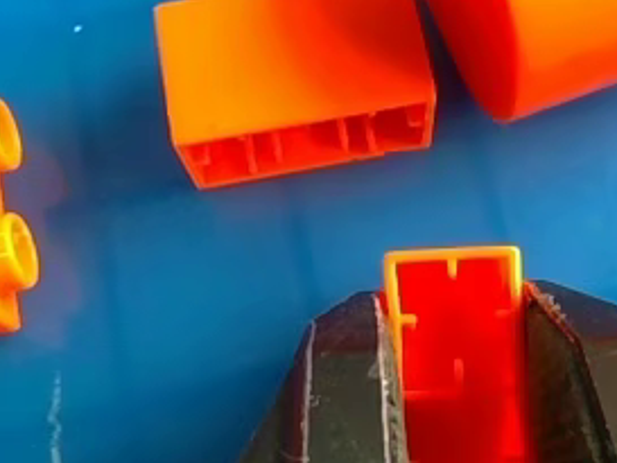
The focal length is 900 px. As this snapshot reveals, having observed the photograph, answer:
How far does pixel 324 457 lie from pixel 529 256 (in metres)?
0.051

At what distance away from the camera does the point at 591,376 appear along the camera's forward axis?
7.1 centimetres

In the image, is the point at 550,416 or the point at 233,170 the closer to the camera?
the point at 550,416

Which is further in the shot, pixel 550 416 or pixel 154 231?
pixel 154 231

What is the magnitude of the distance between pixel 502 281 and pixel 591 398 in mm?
27

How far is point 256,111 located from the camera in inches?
3.96

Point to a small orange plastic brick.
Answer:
(457, 373)

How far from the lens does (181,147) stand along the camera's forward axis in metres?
0.101

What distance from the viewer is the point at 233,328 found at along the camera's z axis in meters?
0.108

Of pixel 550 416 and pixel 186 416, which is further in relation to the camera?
pixel 186 416

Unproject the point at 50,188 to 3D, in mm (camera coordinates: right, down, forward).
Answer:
(-32, -5, 116)

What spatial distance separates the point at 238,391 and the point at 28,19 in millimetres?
59

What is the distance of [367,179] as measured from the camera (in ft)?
0.370

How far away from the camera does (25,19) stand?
125 mm

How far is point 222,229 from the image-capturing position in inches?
4.43

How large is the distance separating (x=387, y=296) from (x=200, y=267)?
0.088 ft

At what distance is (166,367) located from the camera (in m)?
0.108

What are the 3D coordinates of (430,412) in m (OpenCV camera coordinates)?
(0.013, 0.019, 0.094)
